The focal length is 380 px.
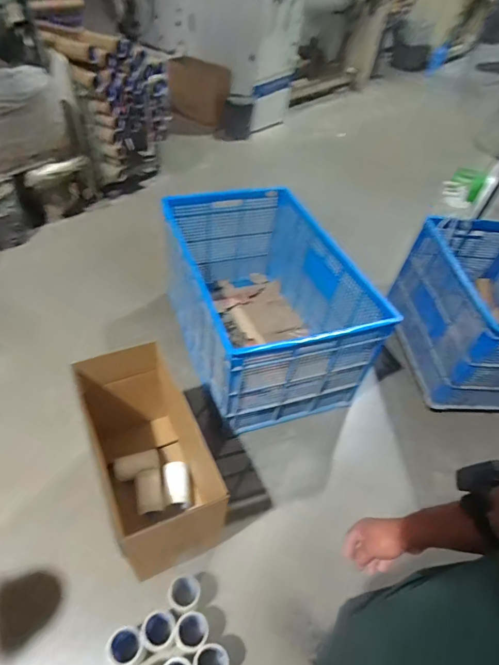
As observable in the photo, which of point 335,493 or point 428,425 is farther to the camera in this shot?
point 428,425

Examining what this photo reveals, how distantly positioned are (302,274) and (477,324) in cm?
84.9

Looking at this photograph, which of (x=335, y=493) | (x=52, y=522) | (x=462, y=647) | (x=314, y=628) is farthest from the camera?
(x=335, y=493)

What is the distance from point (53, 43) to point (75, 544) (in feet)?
8.522

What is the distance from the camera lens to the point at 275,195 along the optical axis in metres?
1.939

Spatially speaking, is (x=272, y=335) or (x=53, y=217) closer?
(x=272, y=335)

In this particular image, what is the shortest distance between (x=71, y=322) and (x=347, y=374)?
1.373 m

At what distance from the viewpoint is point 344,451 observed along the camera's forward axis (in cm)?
171.0

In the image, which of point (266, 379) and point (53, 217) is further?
point (53, 217)

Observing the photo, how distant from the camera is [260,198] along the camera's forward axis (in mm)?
1980

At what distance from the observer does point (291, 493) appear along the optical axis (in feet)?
5.031

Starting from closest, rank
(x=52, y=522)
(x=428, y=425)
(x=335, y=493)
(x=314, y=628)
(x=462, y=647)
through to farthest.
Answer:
(x=462, y=647) < (x=314, y=628) < (x=52, y=522) < (x=335, y=493) < (x=428, y=425)

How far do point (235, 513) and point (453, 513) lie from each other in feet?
3.114

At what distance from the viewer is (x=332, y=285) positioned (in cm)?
176.7

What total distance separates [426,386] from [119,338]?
1.494 m

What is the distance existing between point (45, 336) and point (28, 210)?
0.998 metres

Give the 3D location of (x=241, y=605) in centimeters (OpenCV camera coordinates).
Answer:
(-2.4, 85.8, 109.9)

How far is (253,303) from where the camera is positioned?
207.2 centimetres

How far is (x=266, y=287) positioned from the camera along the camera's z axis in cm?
228.0

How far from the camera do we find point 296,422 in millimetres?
1674

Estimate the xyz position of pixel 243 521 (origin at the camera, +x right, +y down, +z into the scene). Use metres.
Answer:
(-0.021, 0.684, 1.291)

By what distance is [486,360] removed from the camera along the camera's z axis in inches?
61.68

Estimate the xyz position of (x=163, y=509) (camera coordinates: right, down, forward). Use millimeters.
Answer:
(-298, 617, 1236)
